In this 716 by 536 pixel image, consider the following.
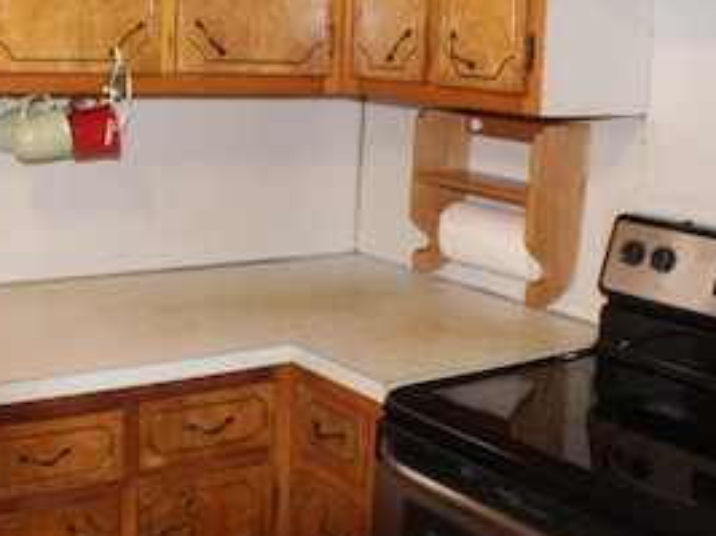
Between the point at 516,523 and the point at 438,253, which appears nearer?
the point at 516,523

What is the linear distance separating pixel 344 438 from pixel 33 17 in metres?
0.96

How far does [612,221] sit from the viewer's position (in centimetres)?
233

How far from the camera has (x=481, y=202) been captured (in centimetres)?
257

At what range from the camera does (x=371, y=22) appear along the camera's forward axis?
2409mm

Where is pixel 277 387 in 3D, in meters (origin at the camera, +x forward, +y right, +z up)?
(2.22, -0.15, -0.23)

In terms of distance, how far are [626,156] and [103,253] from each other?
1.15 m

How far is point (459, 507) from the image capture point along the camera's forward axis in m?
1.85

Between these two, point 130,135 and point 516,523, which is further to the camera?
point 130,135

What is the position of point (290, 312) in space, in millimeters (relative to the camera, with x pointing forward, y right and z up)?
(2399, -140, -90)

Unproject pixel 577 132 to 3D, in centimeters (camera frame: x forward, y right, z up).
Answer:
(234, 44, 27)

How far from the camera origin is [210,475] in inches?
85.4

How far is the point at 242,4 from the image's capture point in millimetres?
2318

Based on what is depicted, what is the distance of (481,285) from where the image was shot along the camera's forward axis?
263 centimetres

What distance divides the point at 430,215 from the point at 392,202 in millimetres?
269

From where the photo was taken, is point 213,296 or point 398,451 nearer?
point 398,451

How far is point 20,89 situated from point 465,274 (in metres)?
1.10

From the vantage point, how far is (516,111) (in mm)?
2130

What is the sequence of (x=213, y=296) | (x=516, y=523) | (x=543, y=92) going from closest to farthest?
(x=516, y=523)
(x=543, y=92)
(x=213, y=296)

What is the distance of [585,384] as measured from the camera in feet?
6.88

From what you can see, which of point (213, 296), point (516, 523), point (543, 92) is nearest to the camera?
point (516, 523)

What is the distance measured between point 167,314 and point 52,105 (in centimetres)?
48

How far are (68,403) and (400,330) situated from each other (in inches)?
26.7
